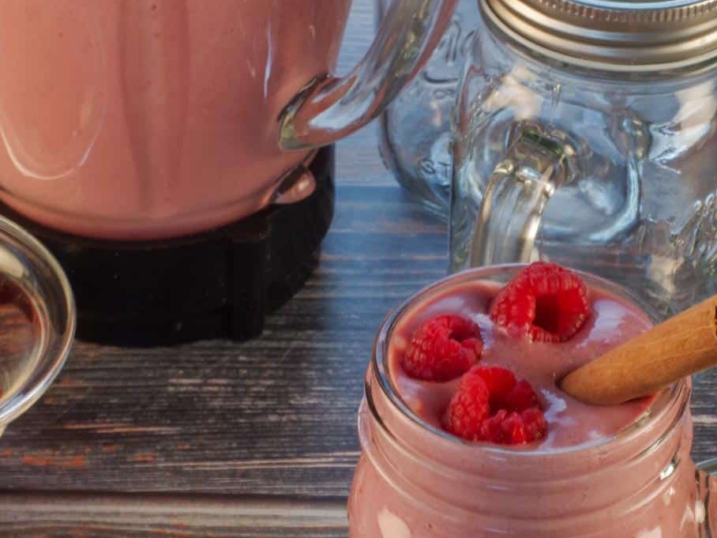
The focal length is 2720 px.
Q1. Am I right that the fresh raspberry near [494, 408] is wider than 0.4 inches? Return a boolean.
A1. True

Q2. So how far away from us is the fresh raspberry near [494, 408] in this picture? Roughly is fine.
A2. Roughly 23 inches.

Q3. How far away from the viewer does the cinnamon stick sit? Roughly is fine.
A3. Roughly 22 inches.

